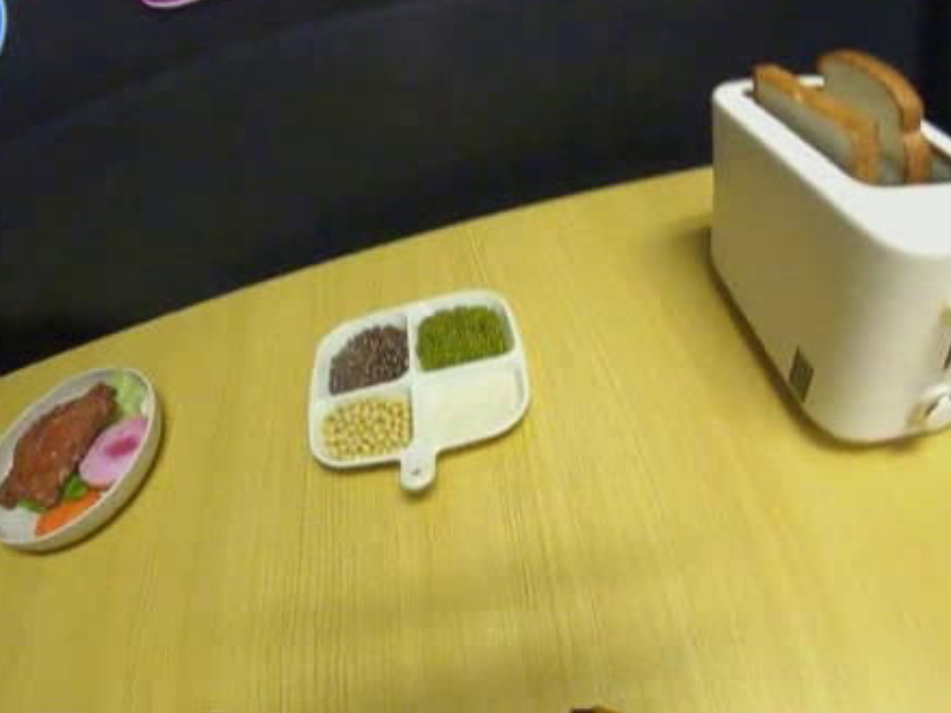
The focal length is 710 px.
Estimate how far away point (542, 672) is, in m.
0.342
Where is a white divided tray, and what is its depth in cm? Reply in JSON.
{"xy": [464, 402], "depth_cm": 47.4}
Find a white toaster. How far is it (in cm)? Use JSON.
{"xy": [869, 271], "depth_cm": 25.0}
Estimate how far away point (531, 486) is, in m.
0.422
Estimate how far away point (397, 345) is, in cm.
54.3
